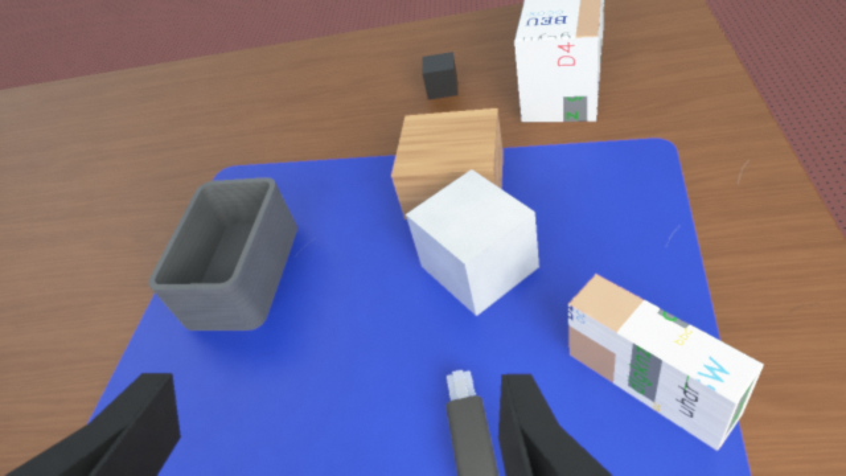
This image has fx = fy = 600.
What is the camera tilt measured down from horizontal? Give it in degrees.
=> 46
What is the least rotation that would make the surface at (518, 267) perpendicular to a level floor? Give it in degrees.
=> 0
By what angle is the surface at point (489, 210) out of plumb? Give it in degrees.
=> 90
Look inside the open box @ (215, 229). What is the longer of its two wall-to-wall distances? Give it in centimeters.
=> 8
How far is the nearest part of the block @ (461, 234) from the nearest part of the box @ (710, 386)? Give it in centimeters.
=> 5
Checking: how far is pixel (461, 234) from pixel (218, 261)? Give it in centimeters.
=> 17
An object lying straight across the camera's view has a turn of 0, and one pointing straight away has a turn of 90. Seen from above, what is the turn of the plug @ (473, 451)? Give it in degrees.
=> 82
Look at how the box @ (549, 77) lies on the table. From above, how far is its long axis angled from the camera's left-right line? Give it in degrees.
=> 77
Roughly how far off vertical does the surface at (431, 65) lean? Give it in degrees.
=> 89
